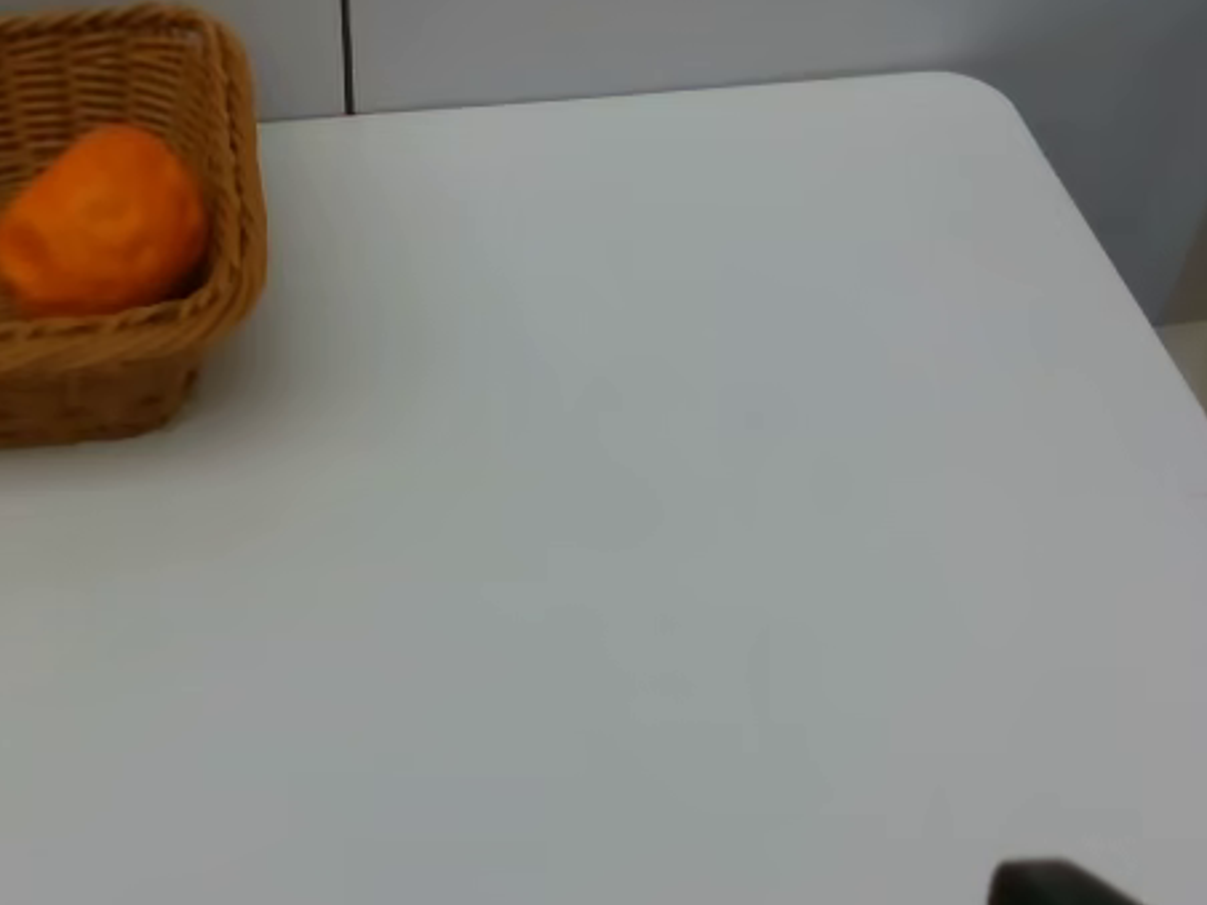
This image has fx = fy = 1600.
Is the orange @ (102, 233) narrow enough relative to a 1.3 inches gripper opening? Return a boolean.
false
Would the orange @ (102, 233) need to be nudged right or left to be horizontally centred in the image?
right
